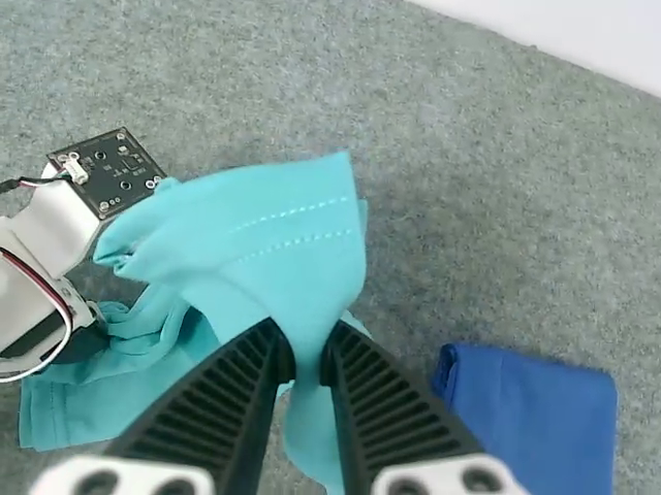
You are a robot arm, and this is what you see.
I'd like the distance from the camera to the surface at column 625, row 276. Tell me briefly.
Around 390 mm.

please estimate depth for the surface at column 55, row 215
Tell me briefly.
Close to 205 mm.

Please report the distance between the lens and the surface at column 113, row 182. Tell me briefly.
The depth is 206 mm.

